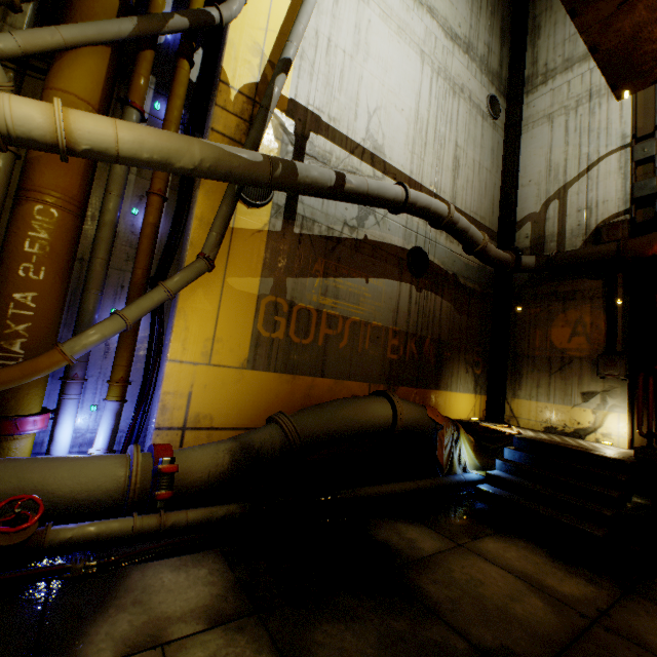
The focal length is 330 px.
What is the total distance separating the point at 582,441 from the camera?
7918 mm

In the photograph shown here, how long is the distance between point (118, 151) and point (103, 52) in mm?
2033

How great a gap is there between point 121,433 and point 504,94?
50.0 ft

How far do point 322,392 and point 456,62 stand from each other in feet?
35.3

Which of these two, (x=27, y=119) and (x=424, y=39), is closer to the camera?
(x=27, y=119)

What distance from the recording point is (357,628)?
9.20 feet

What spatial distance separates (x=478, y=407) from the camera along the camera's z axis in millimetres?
10195

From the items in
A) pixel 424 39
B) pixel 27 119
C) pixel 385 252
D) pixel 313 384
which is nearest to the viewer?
pixel 27 119

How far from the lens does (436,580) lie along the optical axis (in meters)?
3.63

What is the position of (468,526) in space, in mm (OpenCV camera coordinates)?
(2204, 3109, 5168)

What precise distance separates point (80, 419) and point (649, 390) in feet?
32.6

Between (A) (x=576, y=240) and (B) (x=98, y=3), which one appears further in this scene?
(A) (x=576, y=240)

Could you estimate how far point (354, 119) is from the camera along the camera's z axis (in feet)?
24.9

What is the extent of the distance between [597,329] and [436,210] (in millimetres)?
5476

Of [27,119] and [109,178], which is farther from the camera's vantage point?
[109,178]

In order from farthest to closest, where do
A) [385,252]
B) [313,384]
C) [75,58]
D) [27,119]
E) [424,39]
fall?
[424,39] → [385,252] → [313,384] → [75,58] → [27,119]

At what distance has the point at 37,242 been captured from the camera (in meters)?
4.14

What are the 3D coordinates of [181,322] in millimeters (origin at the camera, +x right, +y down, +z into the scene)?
(-2393, -92, 5336)

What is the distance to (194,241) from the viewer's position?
18.0ft

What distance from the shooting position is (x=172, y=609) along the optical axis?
2758mm

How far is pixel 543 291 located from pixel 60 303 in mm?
11436

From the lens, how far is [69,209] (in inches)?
173

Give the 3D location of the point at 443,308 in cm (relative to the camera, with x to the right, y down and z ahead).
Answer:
(328, -57, 933)
